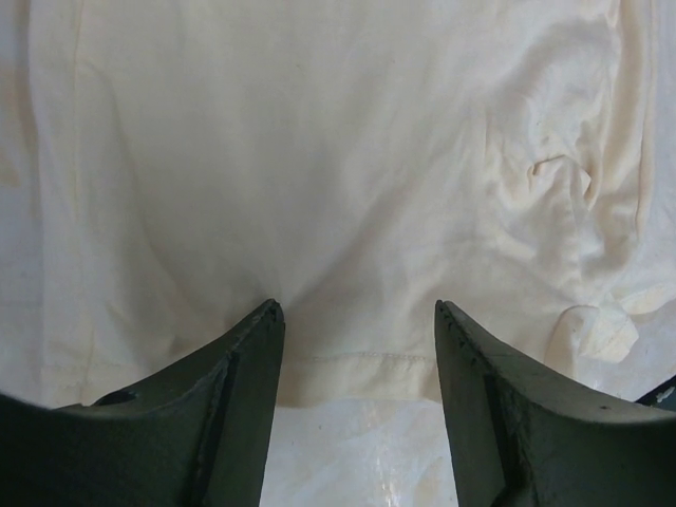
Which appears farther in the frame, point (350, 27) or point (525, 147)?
point (525, 147)

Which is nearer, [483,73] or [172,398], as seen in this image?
[172,398]

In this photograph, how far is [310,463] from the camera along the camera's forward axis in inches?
6.79

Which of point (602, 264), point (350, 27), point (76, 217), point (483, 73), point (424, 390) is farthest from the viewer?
point (602, 264)

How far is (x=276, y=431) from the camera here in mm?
163

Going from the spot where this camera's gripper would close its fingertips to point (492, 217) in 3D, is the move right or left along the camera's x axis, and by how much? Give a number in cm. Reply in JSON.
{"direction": "right", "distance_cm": 5.5}

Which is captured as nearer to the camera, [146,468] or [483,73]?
[146,468]

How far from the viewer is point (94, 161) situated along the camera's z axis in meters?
0.124

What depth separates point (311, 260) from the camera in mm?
156

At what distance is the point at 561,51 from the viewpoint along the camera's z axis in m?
0.181

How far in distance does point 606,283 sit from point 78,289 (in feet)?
0.730

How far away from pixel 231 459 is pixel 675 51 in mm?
262

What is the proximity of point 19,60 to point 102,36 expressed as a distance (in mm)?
20

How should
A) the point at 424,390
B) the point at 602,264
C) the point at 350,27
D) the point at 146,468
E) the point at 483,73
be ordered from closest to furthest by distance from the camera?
the point at 146,468
the point at 350,27
the point at 483,73
the point at 424,390
the point at 602,264

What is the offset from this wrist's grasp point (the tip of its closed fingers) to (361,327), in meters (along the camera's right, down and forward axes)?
(0.002, 0.008, 0.020)

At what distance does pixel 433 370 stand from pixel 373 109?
0.351ft

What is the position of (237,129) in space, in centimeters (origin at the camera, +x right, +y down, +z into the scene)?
(-3.0, -3.7, 13.8)

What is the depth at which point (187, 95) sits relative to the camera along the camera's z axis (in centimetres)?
13.0

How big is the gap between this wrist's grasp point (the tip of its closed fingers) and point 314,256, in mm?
24

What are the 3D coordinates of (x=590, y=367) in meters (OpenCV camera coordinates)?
(0.134, 0.060, 0.235)

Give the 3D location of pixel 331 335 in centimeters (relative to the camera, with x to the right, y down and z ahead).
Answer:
(-0.2, 2.9, 16.5)

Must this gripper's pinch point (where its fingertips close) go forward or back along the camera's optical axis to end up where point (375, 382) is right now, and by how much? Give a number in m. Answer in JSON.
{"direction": "forward", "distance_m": 0.029}

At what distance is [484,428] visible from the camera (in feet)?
0.283

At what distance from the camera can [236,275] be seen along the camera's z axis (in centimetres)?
14.6

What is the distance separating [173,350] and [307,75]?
0.095m

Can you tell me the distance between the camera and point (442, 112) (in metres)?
0.164

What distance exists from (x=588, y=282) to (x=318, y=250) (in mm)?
139
